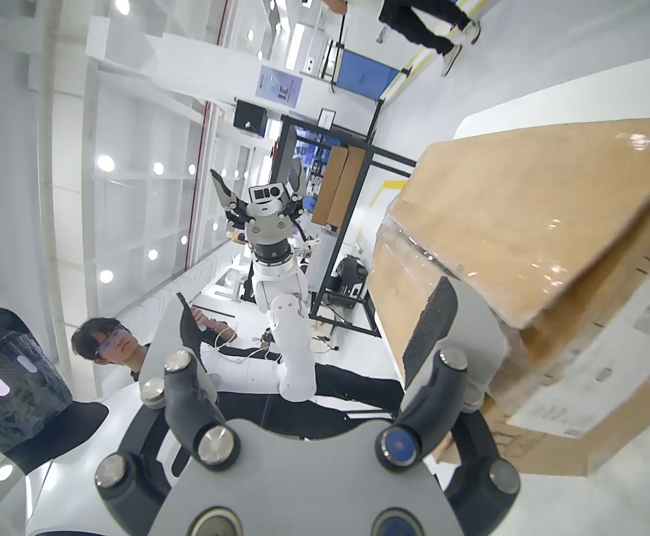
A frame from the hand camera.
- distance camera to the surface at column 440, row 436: 6.1 cm
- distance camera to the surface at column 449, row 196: 26.4 cm
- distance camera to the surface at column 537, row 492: 23.3 cm
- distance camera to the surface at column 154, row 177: 414.7 cm
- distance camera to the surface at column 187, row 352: 7.9 cm
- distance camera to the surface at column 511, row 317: 14.9 cm
